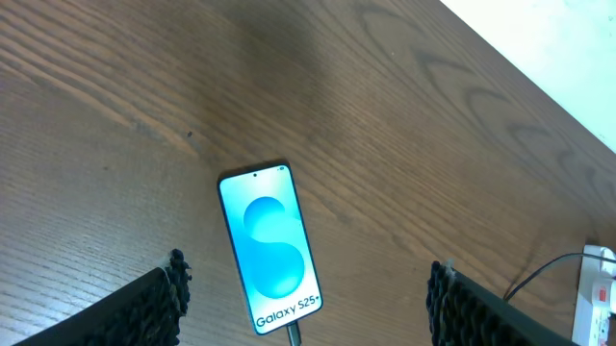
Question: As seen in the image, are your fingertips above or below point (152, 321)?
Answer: above

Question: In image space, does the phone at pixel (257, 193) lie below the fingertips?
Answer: no

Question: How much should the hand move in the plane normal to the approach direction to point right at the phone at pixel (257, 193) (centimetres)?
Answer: left 5.1 centimetres, down 7.9 centimetres

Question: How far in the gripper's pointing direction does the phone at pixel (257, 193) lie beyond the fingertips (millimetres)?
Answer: 193 millimetres

